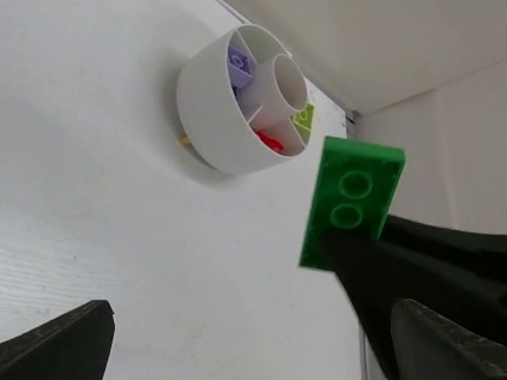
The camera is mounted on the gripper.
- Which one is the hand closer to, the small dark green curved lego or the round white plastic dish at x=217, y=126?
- The small dark green curved lego
